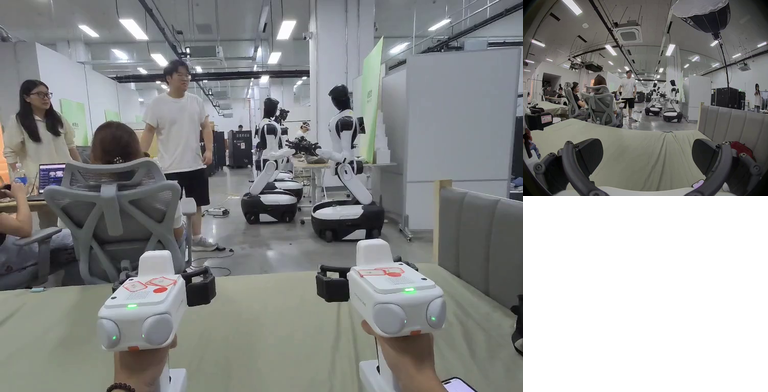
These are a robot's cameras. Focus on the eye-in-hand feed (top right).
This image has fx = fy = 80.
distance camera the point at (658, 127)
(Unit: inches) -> Approximately 86.1 inches.
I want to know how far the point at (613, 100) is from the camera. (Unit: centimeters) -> Approximately 98.0 centimeters.
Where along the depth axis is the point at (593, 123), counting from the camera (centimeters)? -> Approximately 107.0 centimeters.
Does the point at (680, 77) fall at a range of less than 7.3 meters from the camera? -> Yes.
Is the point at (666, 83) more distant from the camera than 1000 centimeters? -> No.
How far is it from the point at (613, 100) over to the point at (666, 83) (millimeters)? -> Approximately 5247 millimeters.
